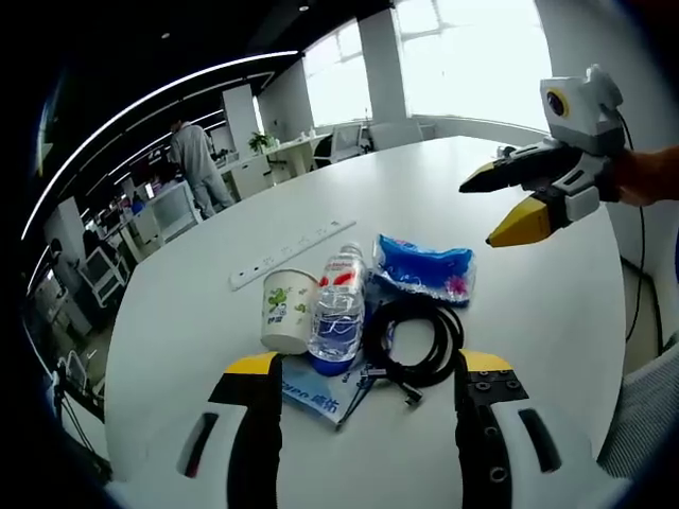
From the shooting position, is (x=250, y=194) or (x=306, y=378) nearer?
(x=306, y=378)

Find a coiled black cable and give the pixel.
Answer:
(414, 339)

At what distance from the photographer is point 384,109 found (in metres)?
2.527

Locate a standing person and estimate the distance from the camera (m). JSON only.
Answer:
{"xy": [196, 159], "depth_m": 1.704}

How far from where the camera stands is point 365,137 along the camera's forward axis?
2555 millimetres

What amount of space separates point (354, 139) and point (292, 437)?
8.693ft

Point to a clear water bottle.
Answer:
(337, 308)

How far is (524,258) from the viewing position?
312 millimetres

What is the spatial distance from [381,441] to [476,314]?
0.610 feet

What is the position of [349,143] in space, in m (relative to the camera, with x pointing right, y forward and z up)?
(-0.133, 2.282, 1.317)

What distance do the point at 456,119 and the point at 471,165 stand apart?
1669 mm

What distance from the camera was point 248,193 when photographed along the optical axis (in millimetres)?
2656

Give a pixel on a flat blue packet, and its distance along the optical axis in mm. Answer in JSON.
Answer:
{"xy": [318, 395], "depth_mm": 194}

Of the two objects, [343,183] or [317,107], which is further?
[317,107]

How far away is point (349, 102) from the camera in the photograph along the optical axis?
294.5 centimetres

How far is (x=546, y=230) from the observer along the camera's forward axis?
0.107m

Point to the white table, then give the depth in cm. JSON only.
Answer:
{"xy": [530, 308], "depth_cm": 23.5}

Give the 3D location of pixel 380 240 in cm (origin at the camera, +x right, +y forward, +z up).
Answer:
(2.6, 30.6, 2.8)

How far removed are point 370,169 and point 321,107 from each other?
12.175 feet

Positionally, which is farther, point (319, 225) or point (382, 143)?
point (382, 143)

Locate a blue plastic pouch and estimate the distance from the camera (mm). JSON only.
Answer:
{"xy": [427, 270], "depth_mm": 287}

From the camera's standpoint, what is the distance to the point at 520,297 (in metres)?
0.253

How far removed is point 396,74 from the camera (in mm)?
2045
